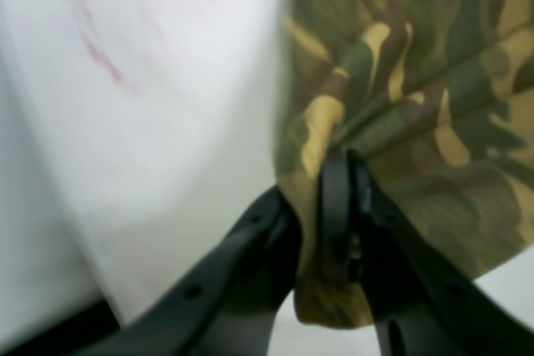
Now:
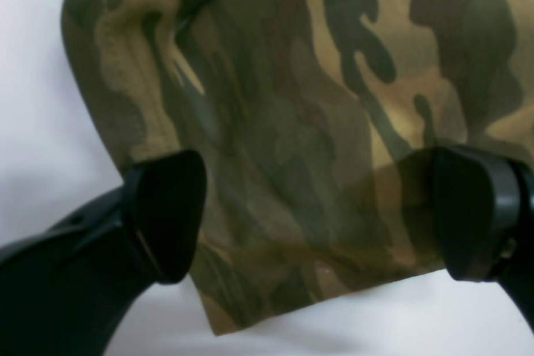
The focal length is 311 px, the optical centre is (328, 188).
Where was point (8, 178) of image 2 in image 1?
[197, 185]
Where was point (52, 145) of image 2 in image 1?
[222, 166]
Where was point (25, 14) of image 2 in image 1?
[209, 100]
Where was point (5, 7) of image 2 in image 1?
[198, 97]
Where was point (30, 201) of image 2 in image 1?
[208, 197]
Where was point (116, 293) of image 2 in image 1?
on the gripper
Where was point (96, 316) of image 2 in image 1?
on the gripper
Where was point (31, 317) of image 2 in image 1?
on the gripper
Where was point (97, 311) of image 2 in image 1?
on the gripper
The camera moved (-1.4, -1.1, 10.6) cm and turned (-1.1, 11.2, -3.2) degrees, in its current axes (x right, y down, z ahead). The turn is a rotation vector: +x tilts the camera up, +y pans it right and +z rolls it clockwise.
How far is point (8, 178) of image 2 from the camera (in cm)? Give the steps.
Same point in image 1: (197, 185)
Lens distortion: too large to triangulate
Depth by eye ≈ 15.3 cm
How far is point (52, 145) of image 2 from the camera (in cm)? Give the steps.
Same point in image 1: (222, 166)
Lens distortion: small
Without the rotation = (222, 166) rotated by (1.1, -11.2, 3.2) degrees = (150, 149)
Parallax in x = 150 - 52 = 98 px
Pixels from centre = 150 - 328 = -178 px
Depth = (focal length * move right - pixels from centre * move ahead) / parallax = (311 * (-1.4) - (-178) * 10.6) / 98 = (-435.4 - (-1886.8)) / 98 = 1451.4 / 98 = 14.8 cm
